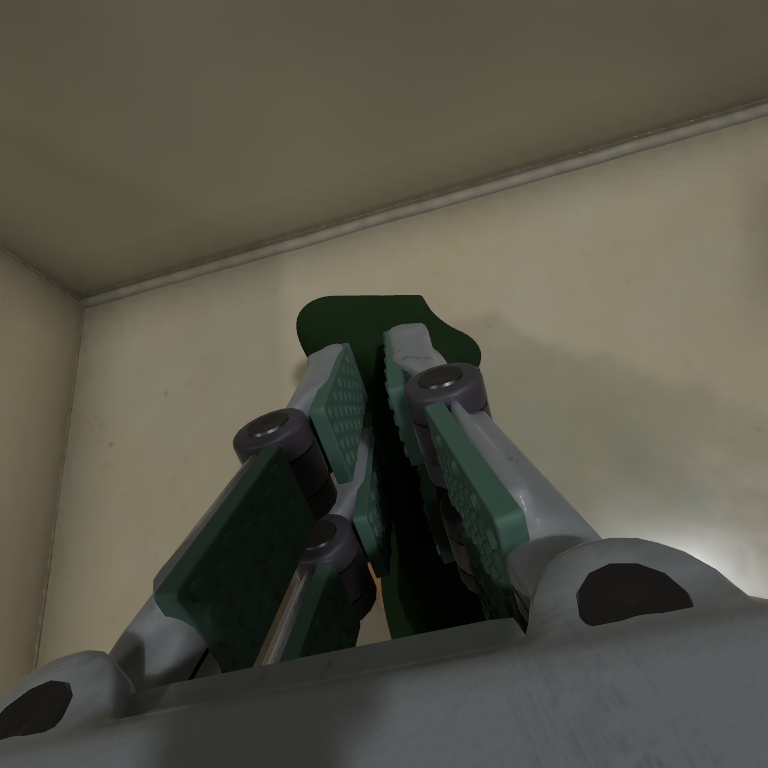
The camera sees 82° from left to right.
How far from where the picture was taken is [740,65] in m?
0.237

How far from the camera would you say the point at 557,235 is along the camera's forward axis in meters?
0.266

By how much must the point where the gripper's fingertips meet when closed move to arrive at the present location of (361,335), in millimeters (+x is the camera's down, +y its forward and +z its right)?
(-31, 23, -9)

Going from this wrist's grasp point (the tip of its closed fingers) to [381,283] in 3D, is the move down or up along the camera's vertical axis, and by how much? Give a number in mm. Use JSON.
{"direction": "up", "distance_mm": 78}

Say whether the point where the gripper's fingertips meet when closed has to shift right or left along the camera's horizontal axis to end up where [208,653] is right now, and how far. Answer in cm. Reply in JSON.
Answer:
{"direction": "left", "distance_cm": 2.4}

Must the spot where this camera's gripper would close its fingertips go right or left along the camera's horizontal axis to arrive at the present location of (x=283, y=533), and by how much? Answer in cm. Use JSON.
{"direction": "left", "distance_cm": 1.9}

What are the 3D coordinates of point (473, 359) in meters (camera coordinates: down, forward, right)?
(-0.009, 0.165, 0.033)

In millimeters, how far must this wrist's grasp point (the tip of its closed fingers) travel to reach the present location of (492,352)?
138

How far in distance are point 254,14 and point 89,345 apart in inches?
9.56

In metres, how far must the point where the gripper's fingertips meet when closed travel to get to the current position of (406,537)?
0.029

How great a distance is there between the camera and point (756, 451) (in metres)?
0.203

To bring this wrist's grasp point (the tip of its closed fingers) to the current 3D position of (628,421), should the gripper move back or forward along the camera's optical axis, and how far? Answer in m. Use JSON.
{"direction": "forward", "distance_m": 0.091}

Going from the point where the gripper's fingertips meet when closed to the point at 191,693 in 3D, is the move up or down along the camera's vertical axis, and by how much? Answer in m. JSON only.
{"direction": "down", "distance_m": 0.016}

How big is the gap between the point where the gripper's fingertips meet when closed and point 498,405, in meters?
0.123

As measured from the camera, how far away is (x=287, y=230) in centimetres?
29.7

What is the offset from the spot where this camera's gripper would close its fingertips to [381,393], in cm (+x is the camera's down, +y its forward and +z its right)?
(-1.1, 0.5, -0.2)

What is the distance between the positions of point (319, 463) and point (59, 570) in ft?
0.854

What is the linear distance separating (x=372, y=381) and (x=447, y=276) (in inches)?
6.16

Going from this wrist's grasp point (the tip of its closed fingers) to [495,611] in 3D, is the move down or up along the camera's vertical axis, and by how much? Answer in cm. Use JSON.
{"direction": "down", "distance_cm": 2.4}

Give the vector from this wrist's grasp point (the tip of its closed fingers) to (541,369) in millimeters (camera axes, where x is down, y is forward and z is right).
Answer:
(-22, 109, 83)
